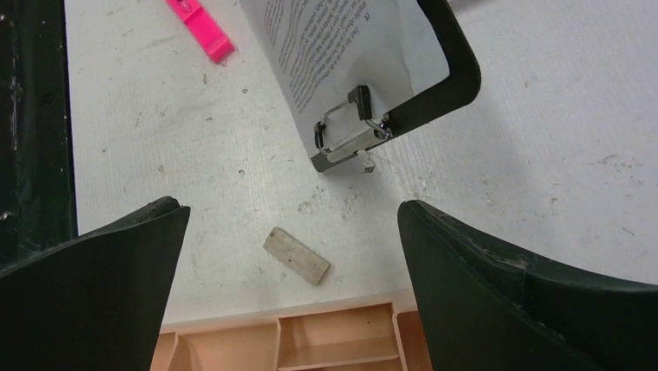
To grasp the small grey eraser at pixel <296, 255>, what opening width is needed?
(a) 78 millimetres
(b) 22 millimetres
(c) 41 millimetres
(b)
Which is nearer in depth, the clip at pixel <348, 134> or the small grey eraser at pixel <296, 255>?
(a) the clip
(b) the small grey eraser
(a)
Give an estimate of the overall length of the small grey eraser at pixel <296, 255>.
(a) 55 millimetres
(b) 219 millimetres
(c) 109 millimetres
(a)
